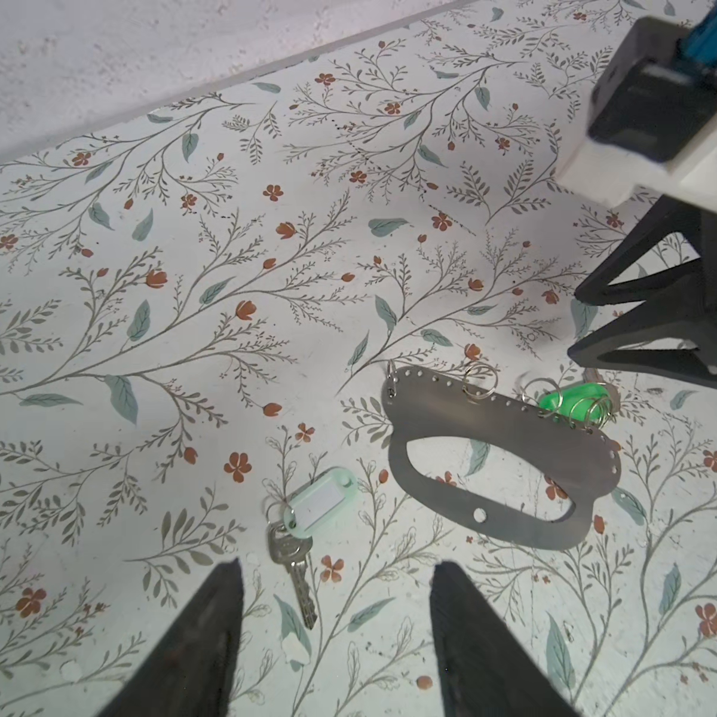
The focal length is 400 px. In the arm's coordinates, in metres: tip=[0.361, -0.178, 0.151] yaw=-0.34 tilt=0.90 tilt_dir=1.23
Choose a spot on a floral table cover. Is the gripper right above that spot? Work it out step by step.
Floral table cover: at (97, 339)
Spot straight below the gripper: (334, 568)
Offset right in the image ≈ -0.166 m
Offset up in the image ≈ 0.139 m
Image right, in the arm's axes = (cos(yaw), sin(yaw)) = (cos(-0.34), sin(-0.34)) = (0.943, -0.333)
Image up, in the arm's axes = (-sin(yaw), cos(yaw)) = (0.333, 0.943)
Move = offset right × image right + offset up × image up = -0.166 × (0.943, -0.333) + 0.139 × (0.333, 0.943) = (-0.110, 0.186) m
Goal = tip + move = (0.361, -0.178) + (-0.110, 0.186) = (0.251, 0.008) m
Distance to move = √((-0.110)² + 0.186²) = 0.216 m
Lined up (within 0.02 m)? 0.216 ≥ 0.02, so no
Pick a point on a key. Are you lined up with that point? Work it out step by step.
Key: at (288, 548)
Spot straight below the gripper: (334, 568)
Offset right in the image ≈ -0.026 m
Offset up in the image ≈ 0.010 m
Image right, in the arm's axes = (cos(yaw), sin(yaw)) = (cos(-0.34), sin(-0.34)) = (0.943, -0.333)
Image up, in the arm's axes = (-sin(yaw), cos(yaw)) = (0.333, 0.943)
Move = offset right × image right + offset up × image up = -0.026 × (0.943, -0.333) + 0.010 × (0.333, 0.943) = (-0.021, 0.018) m
Goal = tip + move = (0.361, -0.178) + (-0.021, 0.018) = (0.340, -0.160) m
Distance to move = √((-0.021)² + 0.018²) = 0.028 m
Lined up (within 0.02 m)? 0.028 ≥ 0.02, so no
